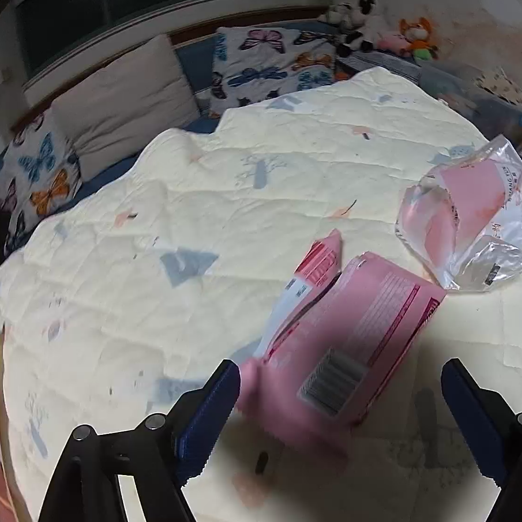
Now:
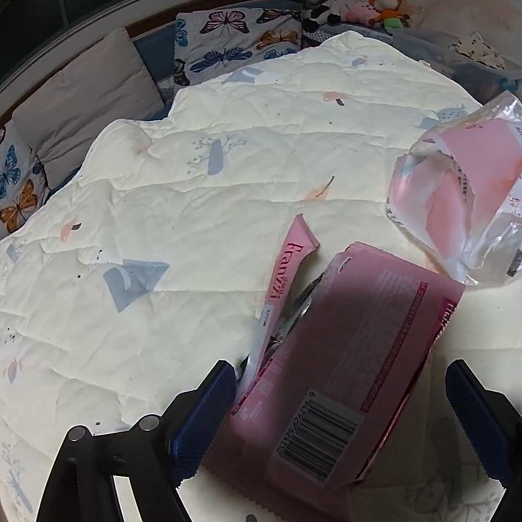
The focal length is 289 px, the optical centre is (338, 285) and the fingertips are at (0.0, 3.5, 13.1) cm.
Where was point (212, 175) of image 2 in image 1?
[257, 189]
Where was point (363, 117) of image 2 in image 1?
[385, 151]
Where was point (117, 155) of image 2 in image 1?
[172, 161]
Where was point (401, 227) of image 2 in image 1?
[406, 243]
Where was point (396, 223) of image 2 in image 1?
[402, 240]
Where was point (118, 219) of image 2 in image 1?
[173, 215]
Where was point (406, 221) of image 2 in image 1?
[410, 239]
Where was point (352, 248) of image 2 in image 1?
[365, 255]
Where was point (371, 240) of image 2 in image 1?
[381, 252]
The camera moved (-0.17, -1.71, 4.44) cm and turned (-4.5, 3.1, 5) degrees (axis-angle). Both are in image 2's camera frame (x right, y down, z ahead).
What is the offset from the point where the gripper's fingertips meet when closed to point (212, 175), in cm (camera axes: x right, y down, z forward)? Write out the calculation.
In image 1: (257, 189)
Lens distortion: too large to triangulate
Depth by eye ≈ 18.3 cm
Right of the camera ≈ -9.1 cm
Down from the camera ≈ -7.9 cm
From the fingertips = (right, down, depth) − fingertips = (-9.1, -7.9, 18.3) − (0.0, 3.5, 13.1) = (-9.1, -11.4, 5.2) cm
Between the fingers? no
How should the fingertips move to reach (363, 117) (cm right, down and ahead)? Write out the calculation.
In image 1: (385, 151)
Lens distortion: too large to triangulate
Depth by eye ≈ 22.3 cm
Right of the camera ≈ 2.3 cm
Down from the camera ≈ -14.8 cm
From the fingertips = (right, down, depth) − fingertips = (2.3, -14.8, 22.3) − (0.0, 3.5, 13.1) = (2.3, -18.3, 9.2) cm
Between the fingers? no
